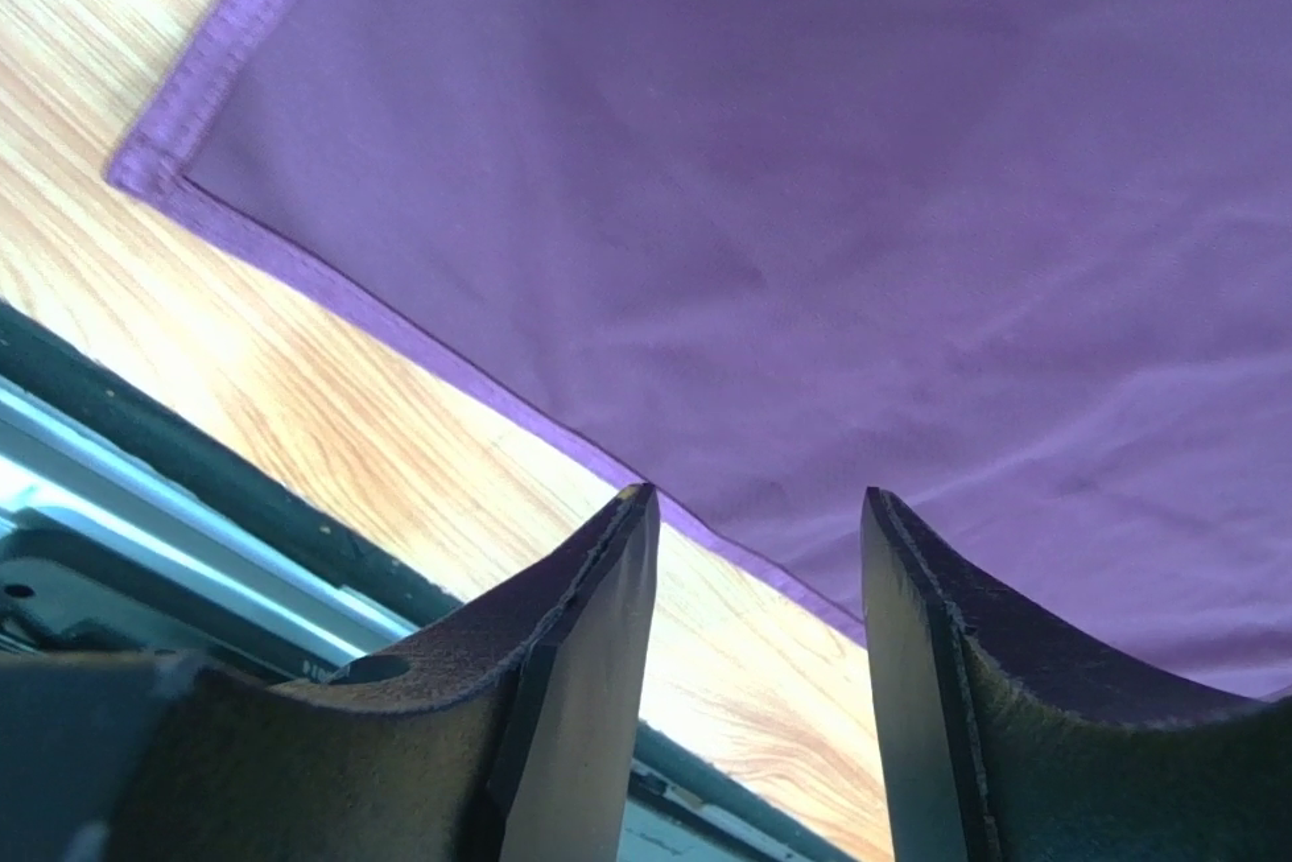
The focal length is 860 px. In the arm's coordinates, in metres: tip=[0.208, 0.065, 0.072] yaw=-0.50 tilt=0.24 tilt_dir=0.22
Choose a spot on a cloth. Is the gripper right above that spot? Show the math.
Cloth: pixel (1047, 219)
Where the gripper would land: (708, 288)
Gap right in the picture ≈ 0.081 m
Gap up in the picture ≈ 0.012 m
Picture right, in the arm's axes = (cos(yaw), sin(yaw)) = (cos(-0.50), sin(-0.50)) = (0.878, -0.479)
Picture up, in the arm's axes = (-sin(yaw), cos(yaw)) = (0.479, 0.878)
Move = gap right · picture right + gap up · picture up = 0.081 · (0.878, -0.479) + 0.012 · (0.479, 0.878) = (0.077, -0.028) m
Goal = tip + move = (0.208, 0.065) + (0.077, -0.028) = (0.285, 0.037) m
Length of the move = √(0.077² + (-0.028)²) = 0.082 m
Lined up (within 0.02 m)? 0.082 ≥ 0.02, so no
